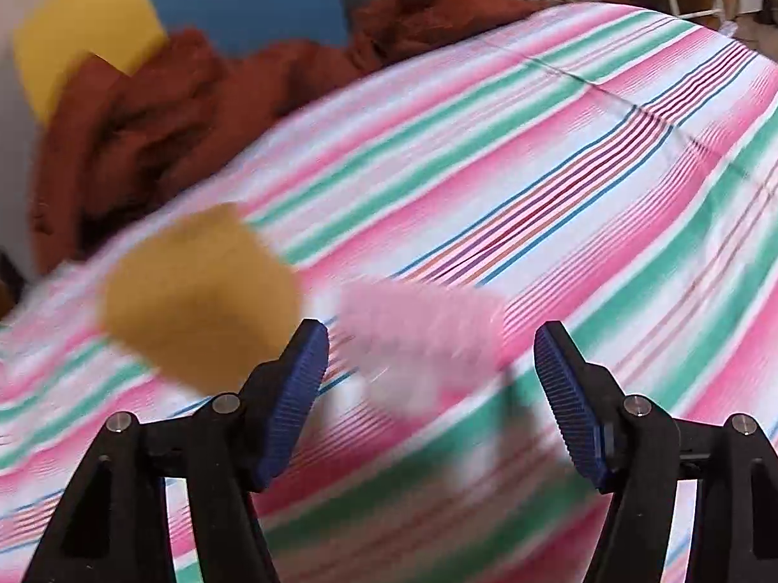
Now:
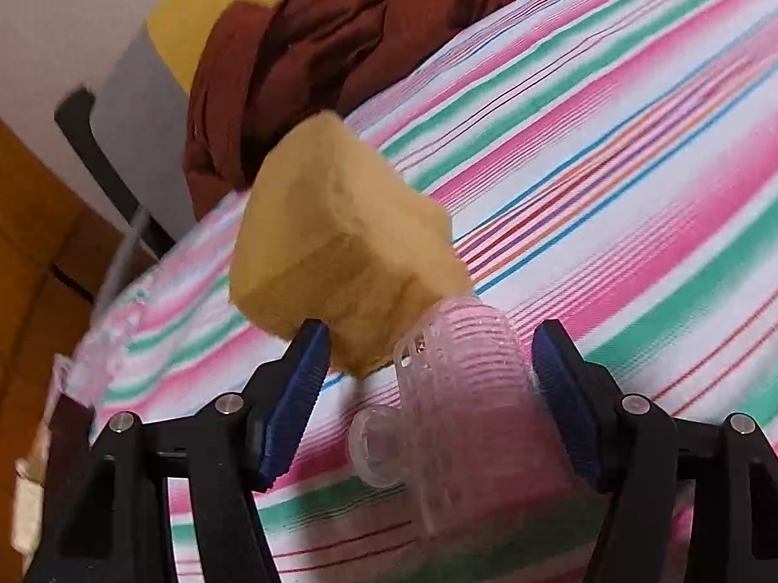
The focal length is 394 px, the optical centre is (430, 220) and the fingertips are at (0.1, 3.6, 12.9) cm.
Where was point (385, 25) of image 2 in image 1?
[213, 115]
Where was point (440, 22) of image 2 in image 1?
[263, 115]
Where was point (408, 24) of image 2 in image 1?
[232, 116]
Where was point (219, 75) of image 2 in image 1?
[56, 147]
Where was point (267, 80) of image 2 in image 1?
[100, 164]
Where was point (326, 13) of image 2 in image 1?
[158, 99]
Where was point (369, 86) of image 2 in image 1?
[191, 177]
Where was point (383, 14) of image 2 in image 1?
[212, 103]
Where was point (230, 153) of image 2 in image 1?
[68, 226]
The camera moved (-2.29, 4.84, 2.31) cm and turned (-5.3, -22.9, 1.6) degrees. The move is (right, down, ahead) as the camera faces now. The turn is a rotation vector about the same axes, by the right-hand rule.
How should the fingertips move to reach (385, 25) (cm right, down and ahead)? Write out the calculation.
In image 1: (213, 115)
Lens distortion: too large to triangulate
Depth by eye ≈ 29.6 cm
Right of the camera ≈ -3.7 cm
Down from the camera ≈ -16.2 cm
Offset = (right, down, depth) - fingertips = (-3.7, -16.2, 29.6) - (0.1, 3.6, 12.9) = (-3.8, -19.8, 16.7) cm
Would the fingertips close on that exact spot? no
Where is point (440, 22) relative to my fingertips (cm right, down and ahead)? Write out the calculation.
In image 1: (263, 115)
Lens distortion: too large to triangulate
Depth by eye ≈ 29.7 cm
Right of the camera ≈ 0.8 cm
Down from the camera ≈ -16.4 cm
Offset = (right, down, depth) - fingertips = (0.8, -16.4, 29.7) - (0.1, 3.6, 12.9) = (0.7, -20.0, 16.8) cm
Would the fingertips close on that exact spot? no
